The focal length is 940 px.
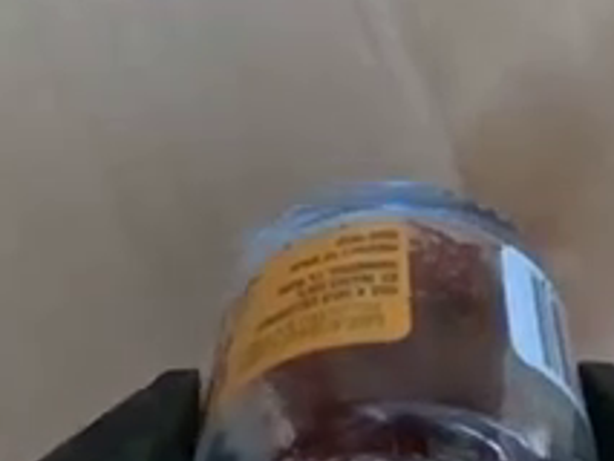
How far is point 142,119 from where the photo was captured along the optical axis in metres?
0.127

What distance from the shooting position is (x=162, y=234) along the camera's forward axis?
130 mm

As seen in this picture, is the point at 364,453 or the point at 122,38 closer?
the point at 364,453

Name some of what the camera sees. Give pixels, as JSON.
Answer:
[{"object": "small glass jar", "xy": [379, 367]}]

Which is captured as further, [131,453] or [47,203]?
[47,203]

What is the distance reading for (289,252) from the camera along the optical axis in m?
0.101

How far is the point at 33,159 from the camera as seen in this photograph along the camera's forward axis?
0.422ft

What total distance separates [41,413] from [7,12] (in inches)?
2.25

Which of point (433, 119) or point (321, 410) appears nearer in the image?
point (321, 410)

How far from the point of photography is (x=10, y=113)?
127mm

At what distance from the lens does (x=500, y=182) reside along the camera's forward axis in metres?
0.128

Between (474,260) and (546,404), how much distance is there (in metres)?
0.017

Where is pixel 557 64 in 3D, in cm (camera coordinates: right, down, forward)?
(3.3, -2.2, 12.4)

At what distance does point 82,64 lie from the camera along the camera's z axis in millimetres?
126

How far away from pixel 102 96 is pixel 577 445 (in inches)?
3.00

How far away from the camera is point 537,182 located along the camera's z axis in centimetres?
12.7

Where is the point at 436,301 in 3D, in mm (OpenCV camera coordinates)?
(12, 7, 90)
